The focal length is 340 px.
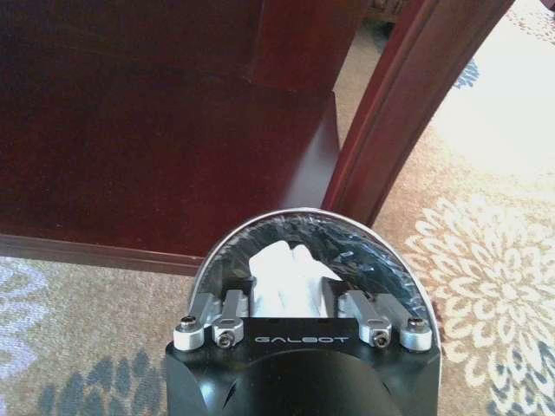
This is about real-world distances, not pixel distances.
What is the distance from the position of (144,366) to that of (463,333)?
0.54 metres

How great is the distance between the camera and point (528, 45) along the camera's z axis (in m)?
1.37

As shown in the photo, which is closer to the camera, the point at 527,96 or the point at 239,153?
the point at 239,153

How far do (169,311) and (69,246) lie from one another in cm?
17.2

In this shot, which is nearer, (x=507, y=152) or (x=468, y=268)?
(x=468, y=268)

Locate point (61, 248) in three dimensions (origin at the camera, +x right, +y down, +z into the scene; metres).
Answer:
(-0.310, 0.055, 0.490)

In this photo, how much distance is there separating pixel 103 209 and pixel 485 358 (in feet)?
2.24

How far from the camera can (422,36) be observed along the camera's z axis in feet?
0.94

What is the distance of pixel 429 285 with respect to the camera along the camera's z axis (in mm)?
644

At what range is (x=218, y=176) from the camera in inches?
23.26

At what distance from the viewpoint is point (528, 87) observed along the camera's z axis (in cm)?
117.3

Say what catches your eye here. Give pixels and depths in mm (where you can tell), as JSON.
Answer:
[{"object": "trash bin", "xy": [381, 251], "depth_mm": 347}, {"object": "white crumpled wad", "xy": [290, 281]}]

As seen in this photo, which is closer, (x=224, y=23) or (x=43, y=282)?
(x=43, y=282)

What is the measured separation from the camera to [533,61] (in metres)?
1.30

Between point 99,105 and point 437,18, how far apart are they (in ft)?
1.90

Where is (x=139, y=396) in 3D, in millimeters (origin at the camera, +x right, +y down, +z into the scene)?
(-181, 250, 452)

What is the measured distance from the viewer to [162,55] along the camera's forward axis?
689 millimetres

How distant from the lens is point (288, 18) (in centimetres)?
63.1
